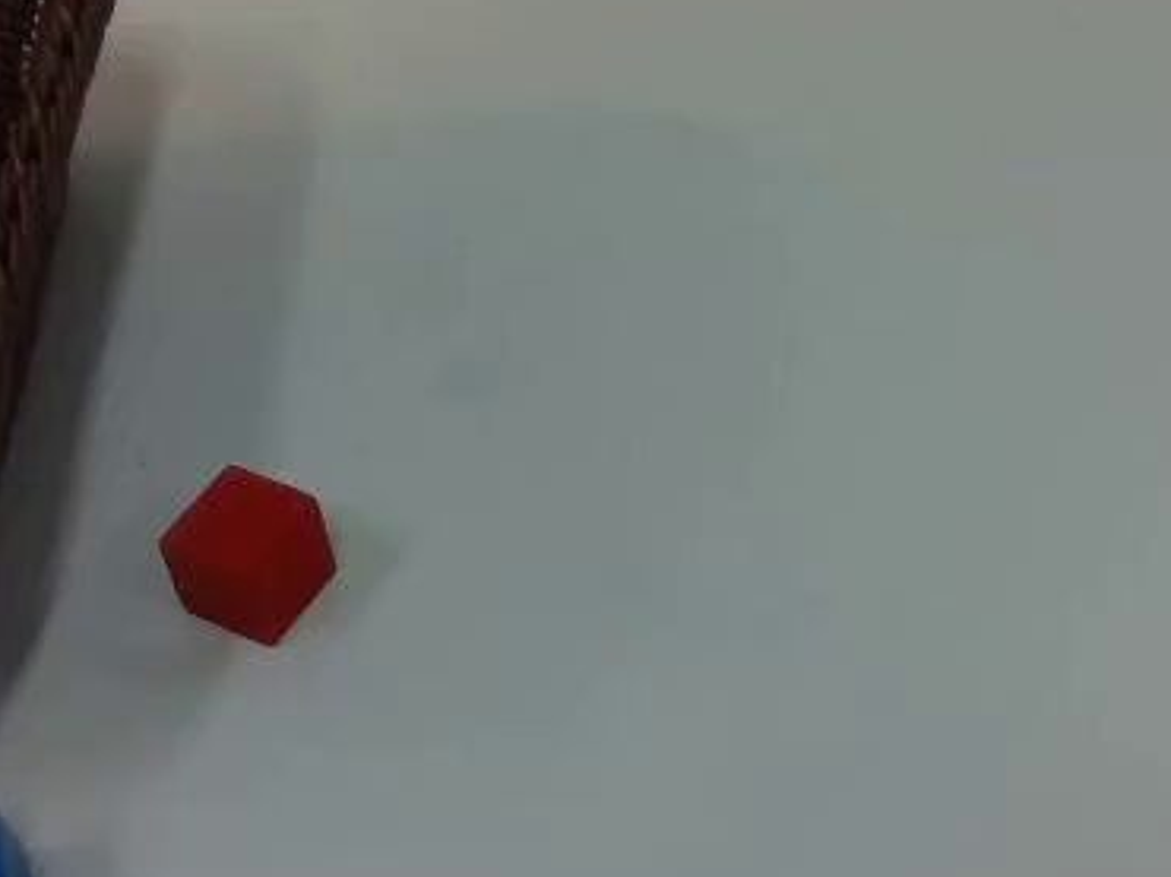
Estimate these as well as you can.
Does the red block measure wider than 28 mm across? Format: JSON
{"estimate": true}

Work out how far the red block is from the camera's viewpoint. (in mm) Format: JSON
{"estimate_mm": 479}

